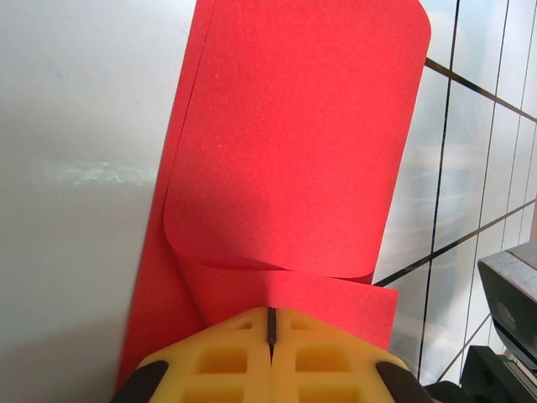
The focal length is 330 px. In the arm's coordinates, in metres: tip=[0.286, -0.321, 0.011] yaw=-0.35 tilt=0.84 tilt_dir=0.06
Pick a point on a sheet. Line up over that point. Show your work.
Sheet: at (286, 152)
Where the gripper would land: (262, 319)
Offset right in the picture: about 0.008 m
Offset up in the picture: about 0.049 m
Picture right, in the arm's axes = (cos(yaw), sin(yaw)) = (cos(-0.35), sin(-0.35)) = (0.939, -0.343)
Picture up, in the arm's axes = (-sin(yaw), cos(yaw)) = (0.343, 0.939)
Move = offset right * picture right + offset up * picture up = 0.008 * (0.939, -0.343) + 0.049 * (0.343, 0.939) = (0.024, 0.043) m
Target = tip + move = (0.286, -0.321) + (0.024, 0.043) = (0.310, -0.278) m
Distance to move = sqrt(0.024^2 + 0.043^2) = 0.049 m
Lined up already (within 0.02 m)? 0.049 >= 0.02, so no
